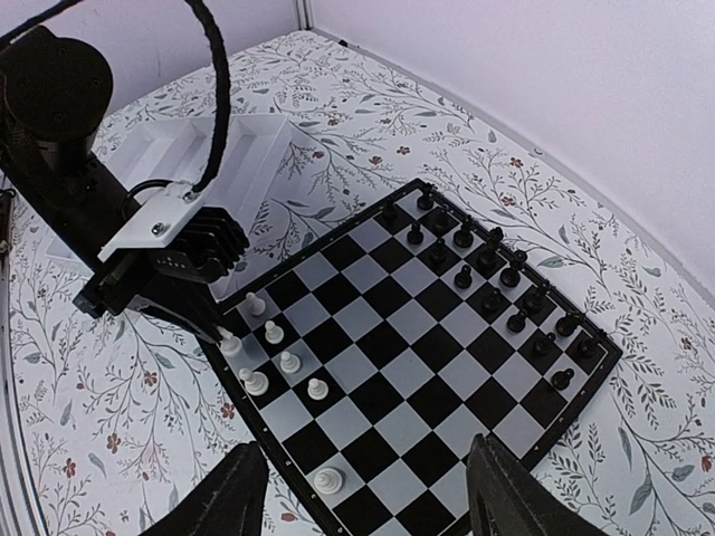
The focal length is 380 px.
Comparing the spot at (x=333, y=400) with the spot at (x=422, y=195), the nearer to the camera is the spot at (x=333, y=400).
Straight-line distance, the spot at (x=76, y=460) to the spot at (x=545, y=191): 58.5 cm.
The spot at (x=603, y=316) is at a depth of 31.7 cm.
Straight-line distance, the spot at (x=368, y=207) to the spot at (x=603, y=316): 27.3 cm.
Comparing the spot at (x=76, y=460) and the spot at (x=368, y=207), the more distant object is the spot at (x=368, y=207).
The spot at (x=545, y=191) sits 41.5 cm from the camera.
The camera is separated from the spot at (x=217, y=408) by 29.3 cm.
